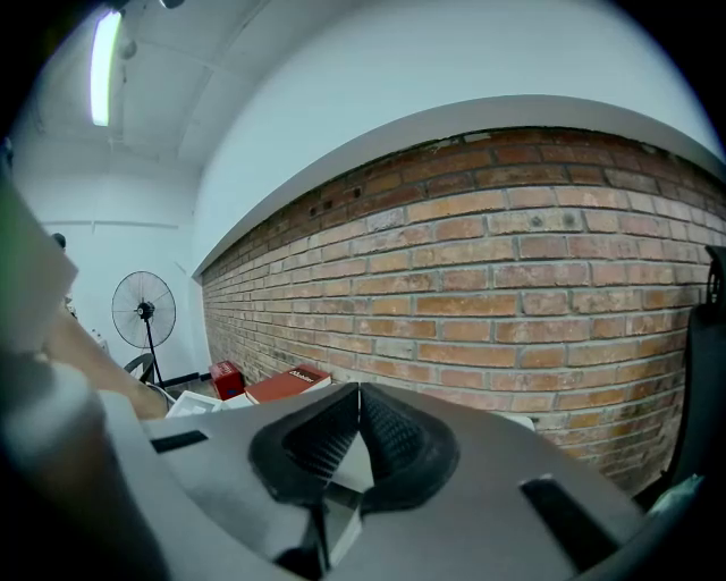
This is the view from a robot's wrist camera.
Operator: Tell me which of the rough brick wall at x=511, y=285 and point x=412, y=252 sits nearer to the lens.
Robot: rough brick wall at x=511, y=285
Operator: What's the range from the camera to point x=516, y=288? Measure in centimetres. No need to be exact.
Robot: 29
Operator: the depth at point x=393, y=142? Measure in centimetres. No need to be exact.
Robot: 33
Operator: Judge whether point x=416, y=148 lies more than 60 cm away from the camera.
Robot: No
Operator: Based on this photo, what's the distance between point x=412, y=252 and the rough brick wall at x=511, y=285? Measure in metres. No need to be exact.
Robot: 0.23
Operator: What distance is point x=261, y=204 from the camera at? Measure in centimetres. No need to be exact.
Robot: 55
